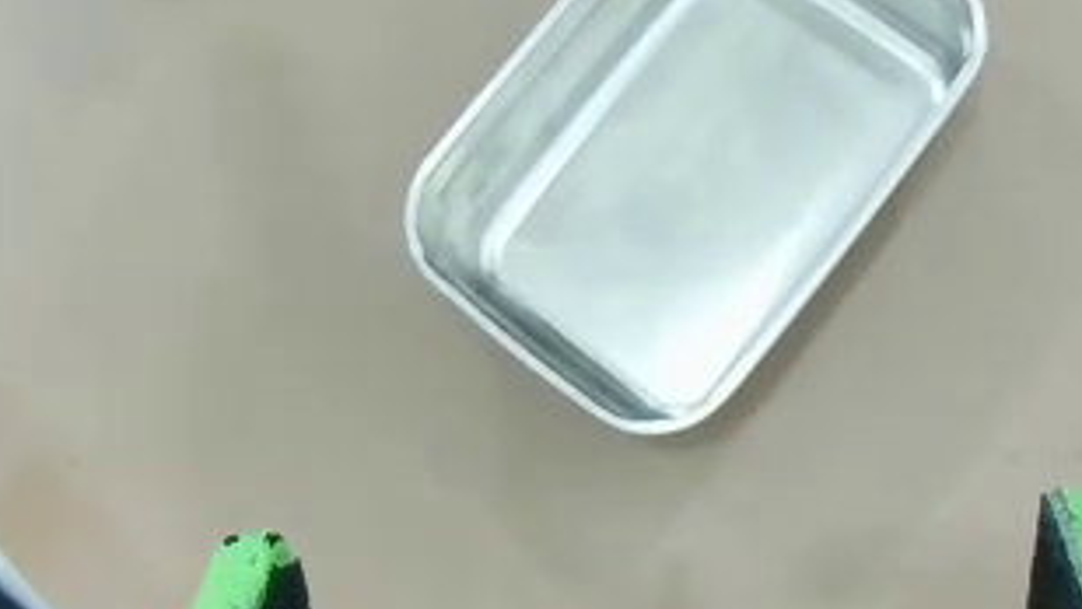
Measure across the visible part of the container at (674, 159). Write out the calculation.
Physical size ≈ 13.0 cm
Edge pixels: (551, 15), (841, 252)
Apparent size = sqrt((841 - 551)^2 + (252 - 15)^2) = 375 px
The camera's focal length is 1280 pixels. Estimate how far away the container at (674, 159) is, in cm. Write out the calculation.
Distance = focal length * physical size / apparent size = 1280 * 13.0 / 375 = 44.4 cm
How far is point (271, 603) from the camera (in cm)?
12.2
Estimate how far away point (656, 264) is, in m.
0.45
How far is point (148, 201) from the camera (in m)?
0.49
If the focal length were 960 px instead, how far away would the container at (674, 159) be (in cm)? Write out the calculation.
Distance = focal length * physical size / apparent size = 960 * 13.0 / 375 = 33.3 cm
